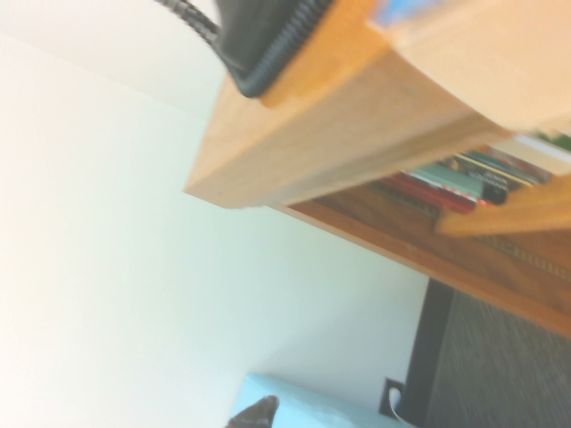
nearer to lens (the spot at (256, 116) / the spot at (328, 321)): The spot at (256, 116).
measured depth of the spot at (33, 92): 154 cm.
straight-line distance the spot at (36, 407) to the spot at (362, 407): 95 cm.
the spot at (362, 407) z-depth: 173 cm.
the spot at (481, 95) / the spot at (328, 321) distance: 167 cm.
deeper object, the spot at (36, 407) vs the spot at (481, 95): The spot at (36, 407).
